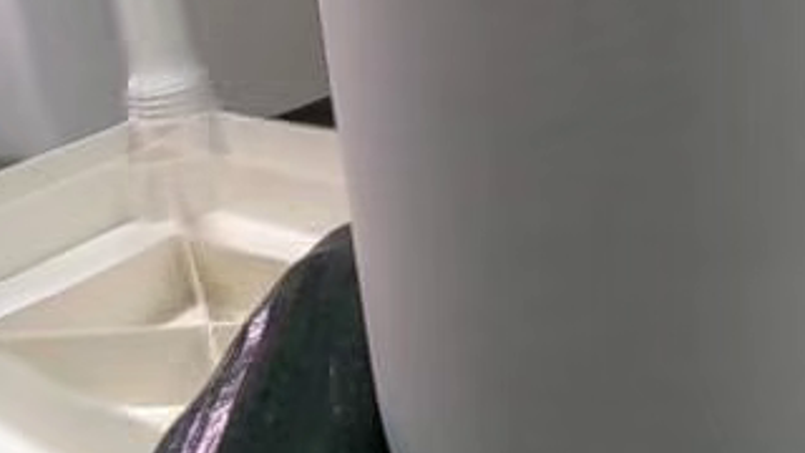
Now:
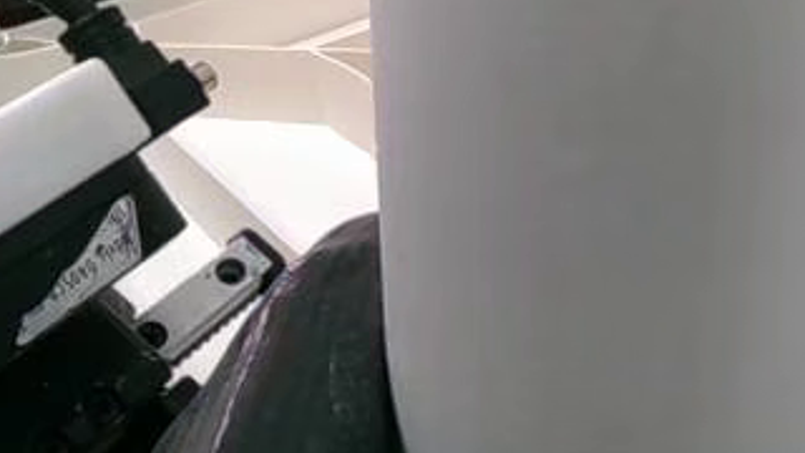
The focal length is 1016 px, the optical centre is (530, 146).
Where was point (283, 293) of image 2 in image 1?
on the gripper
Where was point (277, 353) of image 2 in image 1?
on the gripper
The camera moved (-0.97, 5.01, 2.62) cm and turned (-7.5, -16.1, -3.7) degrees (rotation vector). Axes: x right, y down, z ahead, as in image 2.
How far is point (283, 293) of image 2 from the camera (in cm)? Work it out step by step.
Match in image 1: it moves with the camera, so can't triangulate
Depth: about 6.9 cm
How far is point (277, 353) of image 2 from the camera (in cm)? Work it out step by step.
Match in image 1: it moves with the camera, so can't triangulate
Depth: about 6.3 cm
